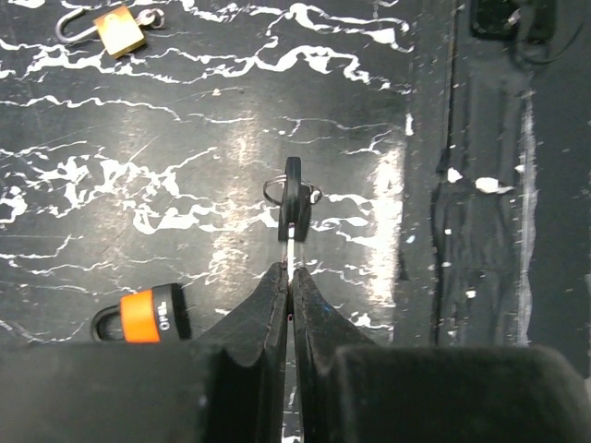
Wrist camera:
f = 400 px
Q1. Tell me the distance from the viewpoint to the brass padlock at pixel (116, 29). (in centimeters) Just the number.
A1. 33.6

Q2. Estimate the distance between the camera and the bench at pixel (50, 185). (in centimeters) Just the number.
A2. 32.9

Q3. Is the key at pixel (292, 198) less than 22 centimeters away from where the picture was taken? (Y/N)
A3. Y.

